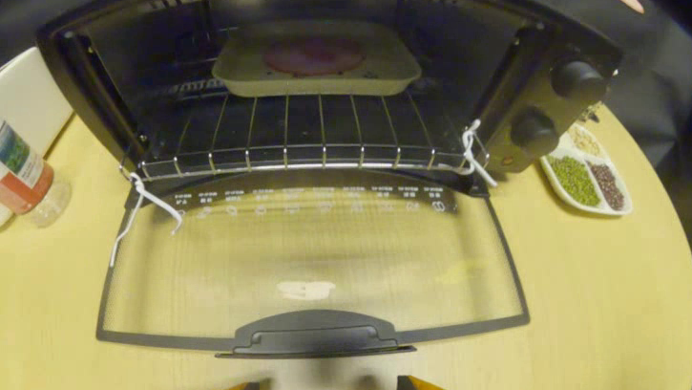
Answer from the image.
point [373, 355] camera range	16.1 cm
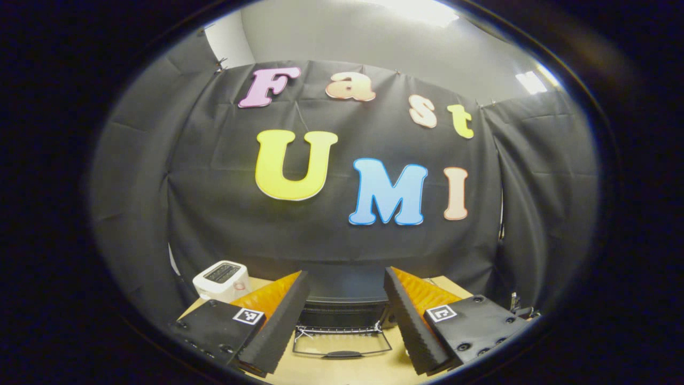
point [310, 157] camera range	67.2 cm
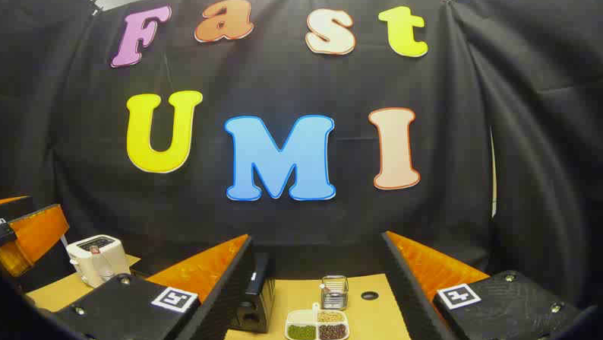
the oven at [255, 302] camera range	46.2 cm
